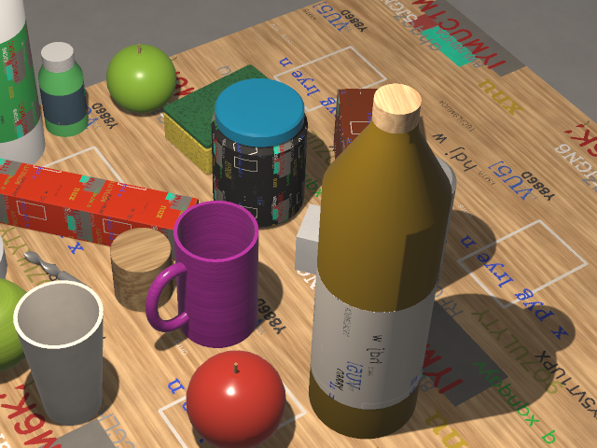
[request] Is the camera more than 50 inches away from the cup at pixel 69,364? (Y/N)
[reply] N
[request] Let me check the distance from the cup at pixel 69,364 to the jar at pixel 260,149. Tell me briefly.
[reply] Roughly 10.3 inches.
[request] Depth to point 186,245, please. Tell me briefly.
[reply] That's 39.5 inches.
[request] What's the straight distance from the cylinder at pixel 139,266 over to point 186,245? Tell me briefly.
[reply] I'd say 1.7 inches.
